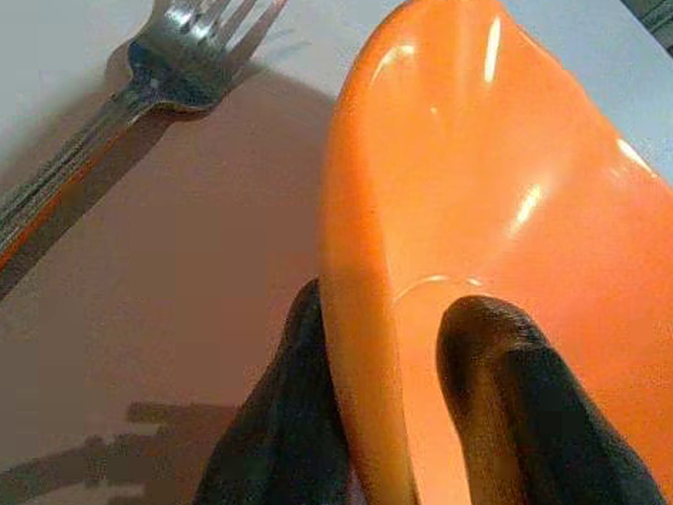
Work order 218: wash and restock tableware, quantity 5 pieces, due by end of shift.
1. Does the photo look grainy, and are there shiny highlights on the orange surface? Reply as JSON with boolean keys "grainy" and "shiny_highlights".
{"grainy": true, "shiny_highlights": true}
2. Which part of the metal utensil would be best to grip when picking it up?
Its handle, away from the tines
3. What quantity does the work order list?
5 pieces
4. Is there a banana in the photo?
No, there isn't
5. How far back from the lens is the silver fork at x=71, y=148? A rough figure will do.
About 12 centimetres from the camera.
